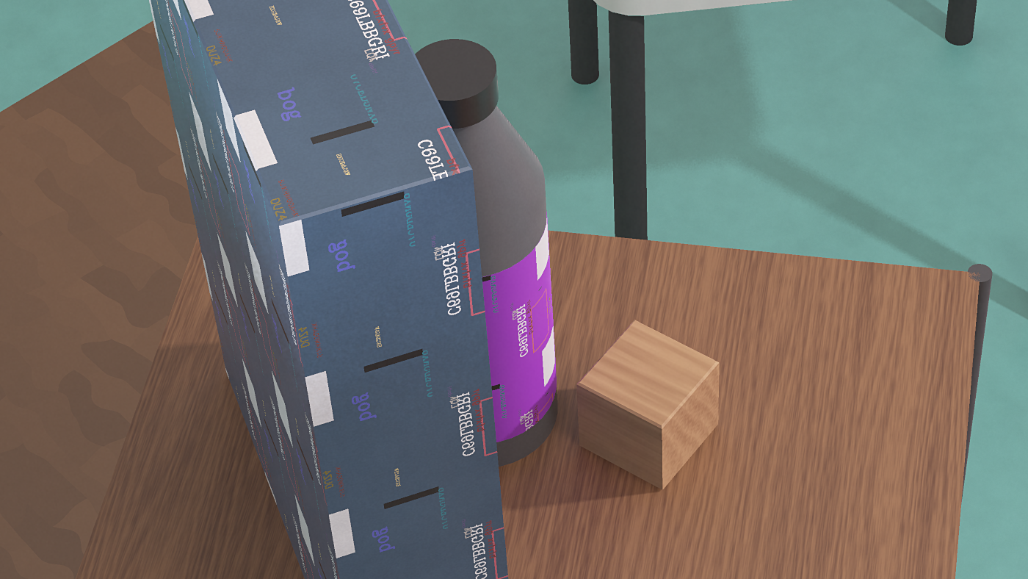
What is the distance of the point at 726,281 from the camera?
3.354ft

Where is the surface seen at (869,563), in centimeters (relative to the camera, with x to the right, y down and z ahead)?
(12.9, 10.0, 92.7)

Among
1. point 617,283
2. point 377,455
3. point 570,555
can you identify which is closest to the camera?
point 377,455

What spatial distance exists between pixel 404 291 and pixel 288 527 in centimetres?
23.4

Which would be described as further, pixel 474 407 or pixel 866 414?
pixel 866 414

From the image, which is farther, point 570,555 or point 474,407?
point 570,555

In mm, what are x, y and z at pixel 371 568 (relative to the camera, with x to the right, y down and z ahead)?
(-45, 89, 811)

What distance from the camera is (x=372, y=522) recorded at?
79.5 cm

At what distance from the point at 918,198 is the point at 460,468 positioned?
5.543 feet

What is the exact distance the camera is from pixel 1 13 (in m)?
2.668

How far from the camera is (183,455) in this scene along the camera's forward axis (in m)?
0.976

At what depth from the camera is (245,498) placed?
3.154ft

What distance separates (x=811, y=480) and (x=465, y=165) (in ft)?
0.995

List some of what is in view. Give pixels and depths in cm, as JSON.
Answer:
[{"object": "cube", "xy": [648, 404], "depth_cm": 93.3}]

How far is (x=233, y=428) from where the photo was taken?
984 mm

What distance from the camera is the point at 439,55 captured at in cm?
85.5

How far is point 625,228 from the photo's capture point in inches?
84.99

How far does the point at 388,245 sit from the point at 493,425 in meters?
0.096
